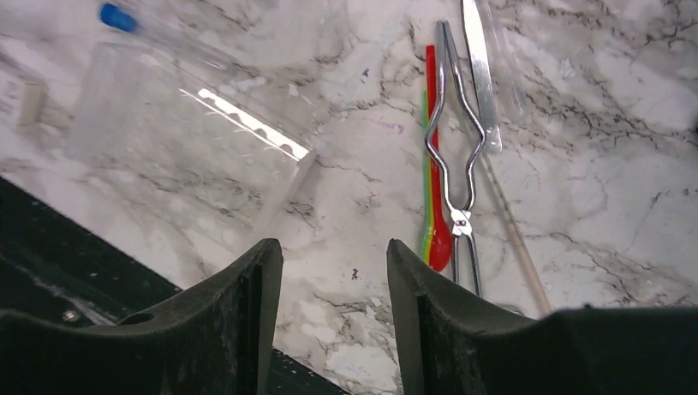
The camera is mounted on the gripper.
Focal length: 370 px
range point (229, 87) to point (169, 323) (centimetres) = 19.6
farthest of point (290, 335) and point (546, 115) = point (290, 335)
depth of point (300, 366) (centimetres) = 29.5
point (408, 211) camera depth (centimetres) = 24.7
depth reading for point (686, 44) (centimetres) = 20.2
